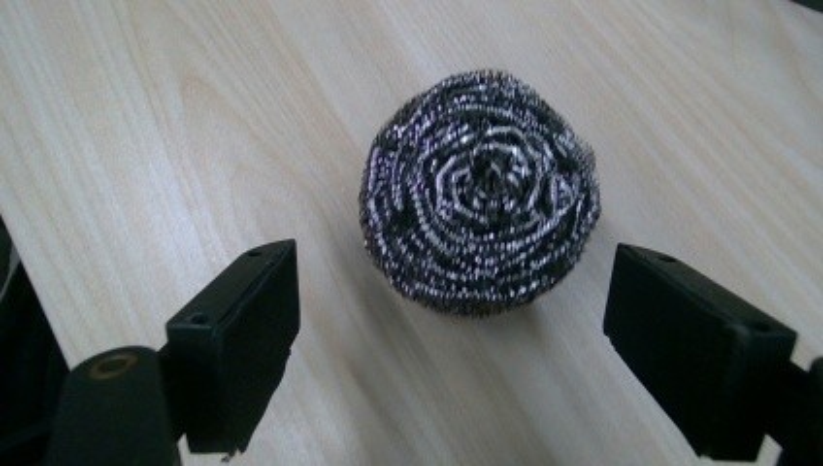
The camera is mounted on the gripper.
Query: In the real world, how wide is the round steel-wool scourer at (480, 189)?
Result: 5.6 cm
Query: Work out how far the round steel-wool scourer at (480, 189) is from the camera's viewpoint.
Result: 9.4 cm
